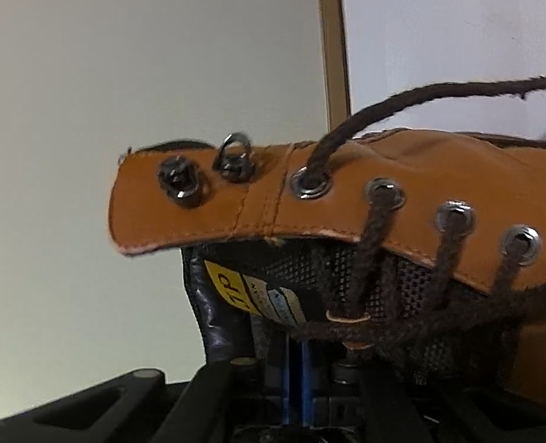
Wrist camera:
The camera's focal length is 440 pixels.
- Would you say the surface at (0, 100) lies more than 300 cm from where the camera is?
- Nope.
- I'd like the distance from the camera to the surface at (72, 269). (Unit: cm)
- 147.2 cm.
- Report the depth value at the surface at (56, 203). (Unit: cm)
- 141.6 cm.
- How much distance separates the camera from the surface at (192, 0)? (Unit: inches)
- 56.9 in.
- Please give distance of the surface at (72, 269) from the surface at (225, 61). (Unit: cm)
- 91.5 cm.
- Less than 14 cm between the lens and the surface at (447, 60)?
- Nope.
